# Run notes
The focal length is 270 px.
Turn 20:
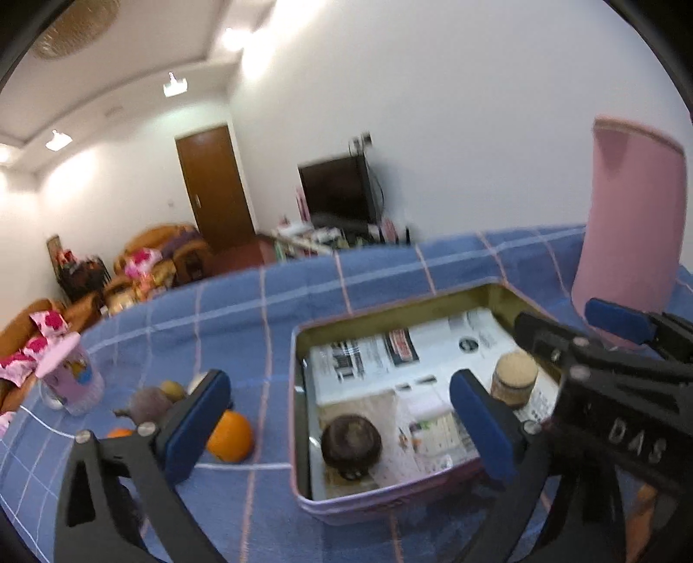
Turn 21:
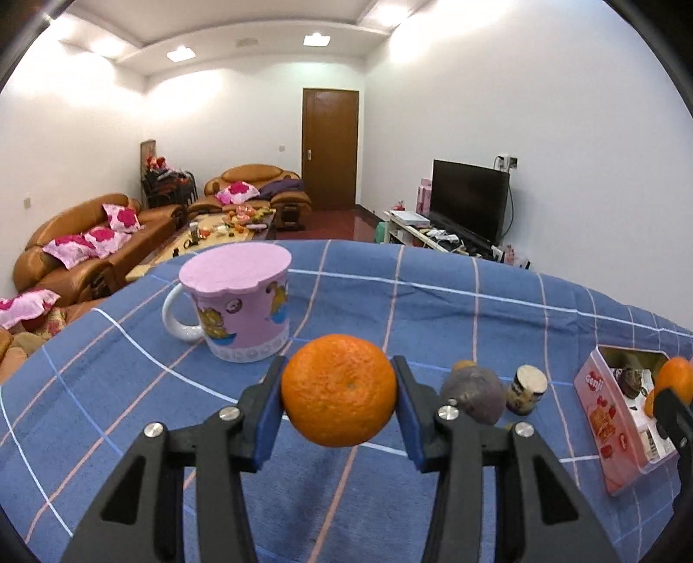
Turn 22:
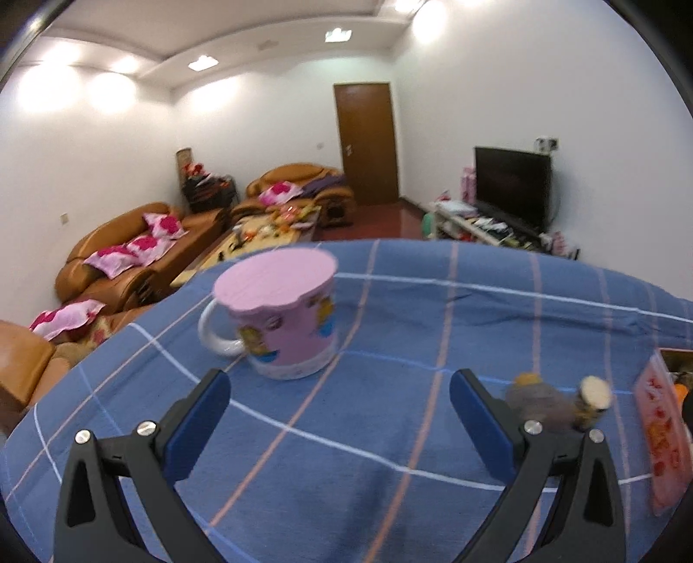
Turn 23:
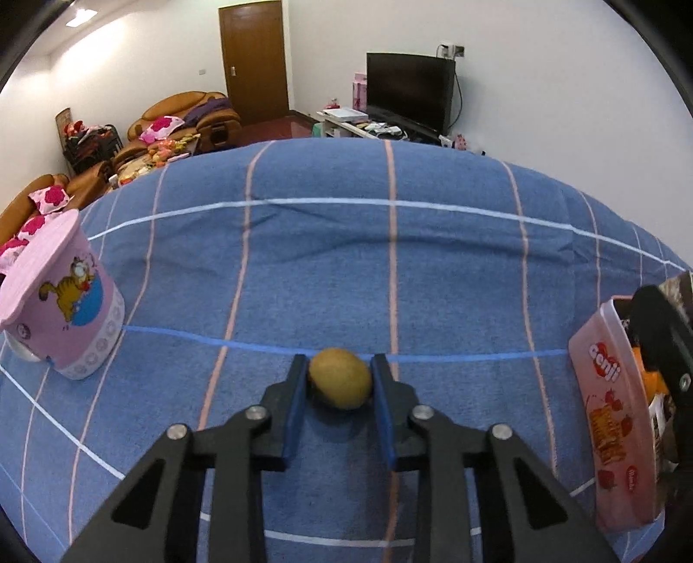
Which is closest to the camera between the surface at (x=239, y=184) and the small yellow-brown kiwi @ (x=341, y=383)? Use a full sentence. Comparing the surface at (x=239, y=184) and the small yellow-brown kiwi @ (x=341, y=383), the smaller distance from the camera belongs to the small yellow-brown kiwi @ (x=341, y=383).
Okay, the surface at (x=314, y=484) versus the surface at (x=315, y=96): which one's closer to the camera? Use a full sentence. Of the surface at (x=314, y=484) and the surface at (x=315, y=96), the lower depth value goes to the surface at (x=314, y=484).
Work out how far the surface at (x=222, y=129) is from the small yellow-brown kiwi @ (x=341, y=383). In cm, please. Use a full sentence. Measured point to point, the surface at (x=222, y=129) and the small yellow-brown kiwi @ (x=341, y=383) are 315 cm apart.
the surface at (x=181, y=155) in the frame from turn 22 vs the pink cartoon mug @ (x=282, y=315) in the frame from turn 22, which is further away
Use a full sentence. Depth comparison of the surface at (x=181, y=155) in the frame from turn 22 and the pink cartoon mug @ (x=282, y=315) in the frame from turn 22: the farther is the surface at (x=181, y=155) in the frame from turn 22.
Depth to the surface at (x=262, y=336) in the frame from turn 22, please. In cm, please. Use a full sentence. Looking through the camera, the surface at (x=262, y=336) in the frame from turn 22 is about 19 cm away.
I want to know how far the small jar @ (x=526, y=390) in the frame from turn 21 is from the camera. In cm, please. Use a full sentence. The image puts the small jar @ (x=526, y=390) in the frame from turn 21 at a depth of 16 cm.
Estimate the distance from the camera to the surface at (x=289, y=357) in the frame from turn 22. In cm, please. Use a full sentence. The distance between the lens and the surface at (x=289, y=357) in the frame from turn 22 is 20 cm.
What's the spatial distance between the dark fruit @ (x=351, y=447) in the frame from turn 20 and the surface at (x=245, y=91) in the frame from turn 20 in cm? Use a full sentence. distance from the dark fruit @ (x=351, y=447) in the frame from turn 20 to the surface at (x=245, y=91) in the frame from turn 20 is roughly 389 cm
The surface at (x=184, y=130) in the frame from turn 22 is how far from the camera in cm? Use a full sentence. From where the picture was taken, the surface at (x=184, y=130) in the frame from turn 22 is about 319 cm away.
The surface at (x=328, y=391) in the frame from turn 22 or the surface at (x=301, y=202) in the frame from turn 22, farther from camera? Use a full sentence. Seen from the camera, of the surface at (x=328, y=391) in the frame from turn 22 and the surface at (x=301, y=202) in the frame from turn 22 the further one is the surface at (x=301, y=202) in the frame from turn 22.
